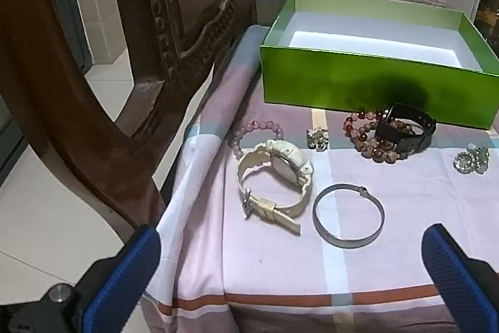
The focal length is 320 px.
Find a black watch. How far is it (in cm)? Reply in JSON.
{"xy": [404, 144], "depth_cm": 28.9}
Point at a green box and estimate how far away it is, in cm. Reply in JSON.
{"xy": [433, 68], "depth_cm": 29.5}
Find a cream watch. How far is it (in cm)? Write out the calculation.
Pixel: (288, 160)
Opposite edges: (263, 219), (284, 140)
Size in pixels = √((284 - 263)² + (219 - 140)²) = 82 px
Real size ≈ 6.5 cm
Depth = focal length × real size / size in pixels = 320 × 6.5 / 82 = 25.4 cm
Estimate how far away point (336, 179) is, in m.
0.28
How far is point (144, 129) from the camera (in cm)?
19.5
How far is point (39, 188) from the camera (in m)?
0.73
